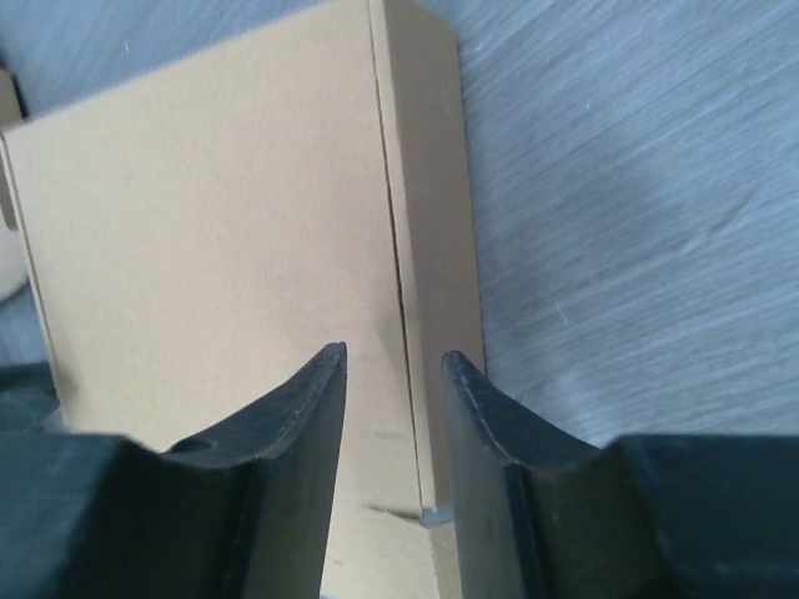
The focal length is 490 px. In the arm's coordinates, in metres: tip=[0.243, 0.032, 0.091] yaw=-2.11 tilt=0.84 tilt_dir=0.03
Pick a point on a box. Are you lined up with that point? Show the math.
Box: at (254, 205)
Spot straight below the gripper: (430, 339)
Gap right in the image ≈ -0.074 m
Gap up in the image ≈ 0.046 m
Image right, in the arm's axes = (cos(yaw), sin(yaw)) = (cos(-2.11), sin(-2.11)) = (-0.513, -0.858)
Image up, in the arm's axes = (-sin(yaw), cos(yaw)) = (0.858, -0.513)
Move = gap right · image right + gap up · image up = -0.074 · (-0.513, -0.858) + 0.046 · (0.858, -0.513) = (0.077, 0.040) m
New position = tip + move = (0.243, 0.032) + (0.077, 0.040) = (0.320, 0.072) m
Distance to move = √(0.077² + 0.040²) = 0.087 m
Lined up (within 0.02 m)? 0.087 ≥ 0.02, so no
